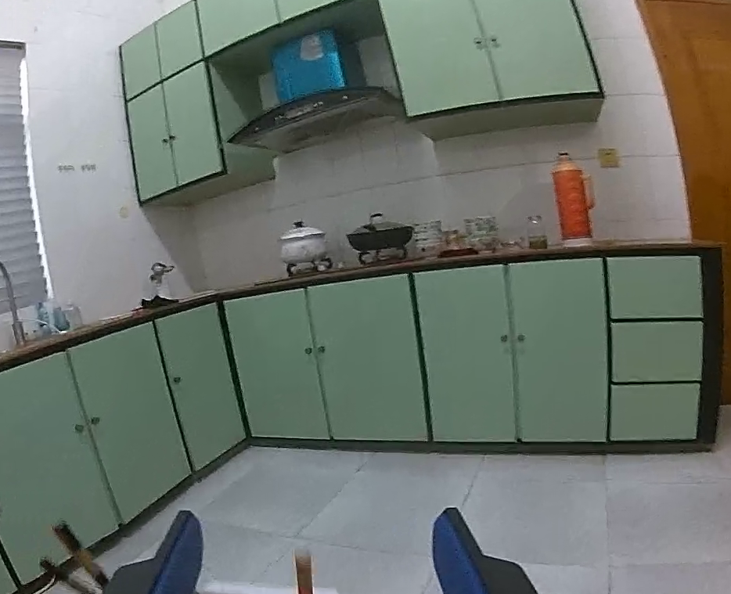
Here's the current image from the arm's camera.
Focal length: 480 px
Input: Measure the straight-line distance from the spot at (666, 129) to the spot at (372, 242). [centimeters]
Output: 151.9 centimeters.
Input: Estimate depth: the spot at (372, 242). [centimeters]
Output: 210.5 centimeters.
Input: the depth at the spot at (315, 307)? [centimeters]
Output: 203.2 centimeters.
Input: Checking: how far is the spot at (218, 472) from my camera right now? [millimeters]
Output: 2012 millimeters.
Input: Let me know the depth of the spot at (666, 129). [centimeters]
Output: 183.5 centimeters.
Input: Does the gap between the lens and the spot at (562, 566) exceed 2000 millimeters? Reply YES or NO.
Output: NO.
